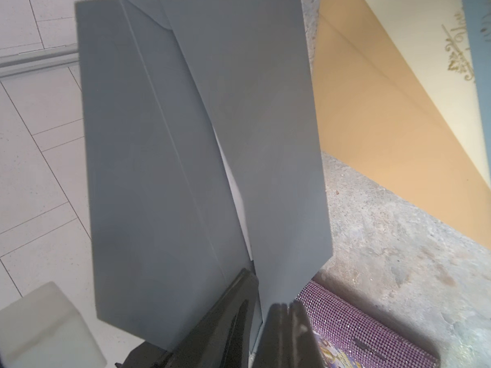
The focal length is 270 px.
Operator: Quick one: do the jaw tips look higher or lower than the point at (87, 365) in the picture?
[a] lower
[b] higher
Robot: [b]
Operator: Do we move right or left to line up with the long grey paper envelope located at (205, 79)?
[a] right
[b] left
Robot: [b]
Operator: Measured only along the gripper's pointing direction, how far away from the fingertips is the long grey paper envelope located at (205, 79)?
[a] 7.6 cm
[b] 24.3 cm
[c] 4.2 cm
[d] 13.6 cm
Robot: [a]
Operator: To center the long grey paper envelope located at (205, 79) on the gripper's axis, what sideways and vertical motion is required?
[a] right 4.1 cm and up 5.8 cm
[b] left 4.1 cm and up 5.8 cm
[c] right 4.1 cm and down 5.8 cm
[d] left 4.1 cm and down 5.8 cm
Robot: [b]
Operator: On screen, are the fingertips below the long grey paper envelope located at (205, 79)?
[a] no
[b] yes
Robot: [b]
